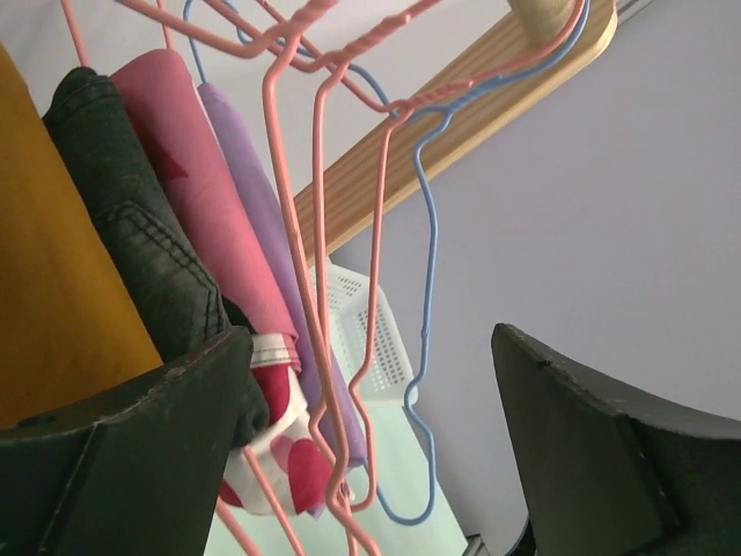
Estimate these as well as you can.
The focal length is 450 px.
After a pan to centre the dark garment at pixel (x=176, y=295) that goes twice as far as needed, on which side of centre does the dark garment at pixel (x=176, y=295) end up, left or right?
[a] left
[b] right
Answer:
b
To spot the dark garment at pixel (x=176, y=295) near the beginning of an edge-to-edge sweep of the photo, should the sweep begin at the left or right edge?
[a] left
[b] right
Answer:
a
